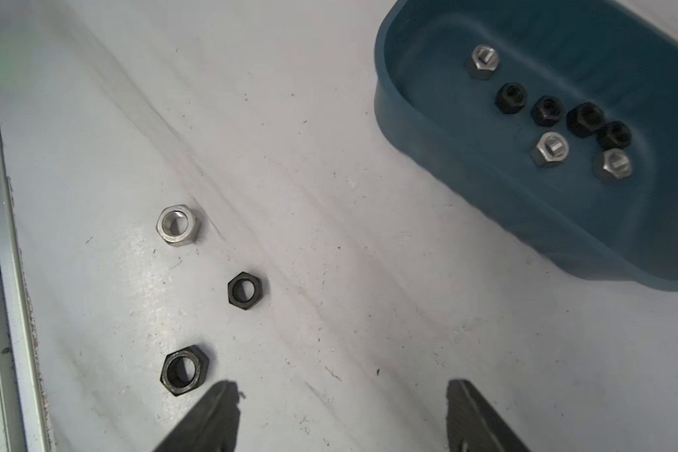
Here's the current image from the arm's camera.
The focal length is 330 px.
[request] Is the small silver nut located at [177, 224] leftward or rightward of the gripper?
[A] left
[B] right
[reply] [A] left
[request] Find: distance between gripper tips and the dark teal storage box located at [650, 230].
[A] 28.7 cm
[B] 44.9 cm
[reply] [A] 28.7 cm
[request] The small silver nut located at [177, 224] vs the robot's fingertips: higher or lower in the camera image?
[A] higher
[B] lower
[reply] [A] higher
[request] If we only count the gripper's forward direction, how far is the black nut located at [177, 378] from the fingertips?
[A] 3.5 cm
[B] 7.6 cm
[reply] [B] 7.6 cm
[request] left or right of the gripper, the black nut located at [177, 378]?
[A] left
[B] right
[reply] [A] left
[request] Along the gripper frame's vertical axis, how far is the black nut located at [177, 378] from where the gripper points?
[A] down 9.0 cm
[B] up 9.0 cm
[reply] [A] down 9.0 cm
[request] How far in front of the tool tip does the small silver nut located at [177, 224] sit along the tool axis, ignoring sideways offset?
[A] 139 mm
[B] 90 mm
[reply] [A] 139 mm
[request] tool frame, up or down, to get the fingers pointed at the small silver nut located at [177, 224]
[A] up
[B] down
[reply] [B] down
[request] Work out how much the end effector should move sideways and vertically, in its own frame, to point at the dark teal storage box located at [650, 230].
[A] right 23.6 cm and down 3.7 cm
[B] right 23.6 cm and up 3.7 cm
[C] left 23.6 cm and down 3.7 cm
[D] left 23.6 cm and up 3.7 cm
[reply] [A] right 23.6 cm and down 3.7 cm
